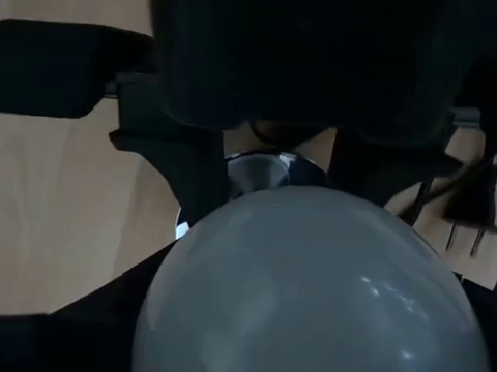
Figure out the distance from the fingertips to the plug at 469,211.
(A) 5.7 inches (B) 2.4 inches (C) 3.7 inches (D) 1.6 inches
(A)
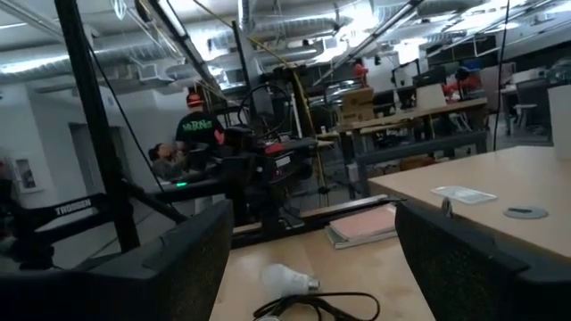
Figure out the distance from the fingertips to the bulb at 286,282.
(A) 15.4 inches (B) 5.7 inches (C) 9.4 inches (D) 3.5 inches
(A)
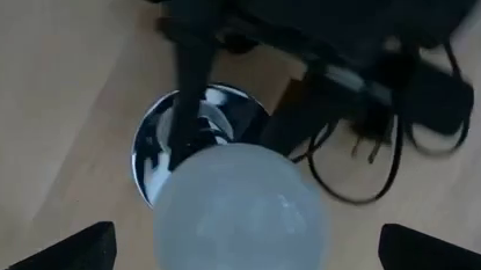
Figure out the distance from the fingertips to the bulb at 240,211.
1.0 inches.
